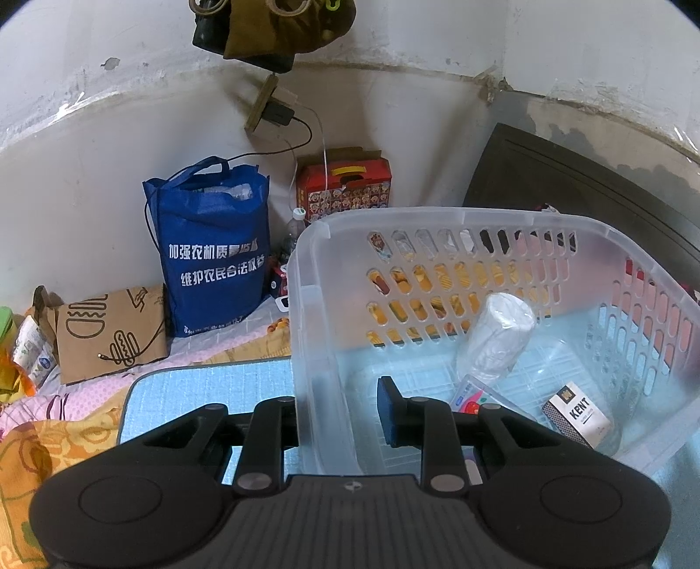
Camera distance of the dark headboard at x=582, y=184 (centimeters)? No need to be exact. Somewhere near 74 centimeters.
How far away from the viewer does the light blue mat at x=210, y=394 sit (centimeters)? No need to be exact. Roughly 24 centimeters from the viewpoint.
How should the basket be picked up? Grip it by the rim.
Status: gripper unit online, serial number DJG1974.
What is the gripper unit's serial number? The gripper unit's serial number is DJG1974.
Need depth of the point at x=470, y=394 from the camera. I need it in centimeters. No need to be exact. The point at x=470, y=394 sits about 22 centimeters away.
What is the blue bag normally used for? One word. Carrying
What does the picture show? A black gripper is at a translucent plastic basket holding a few small items, with a blue bag, a brown paper item and a red box by the wall behind.
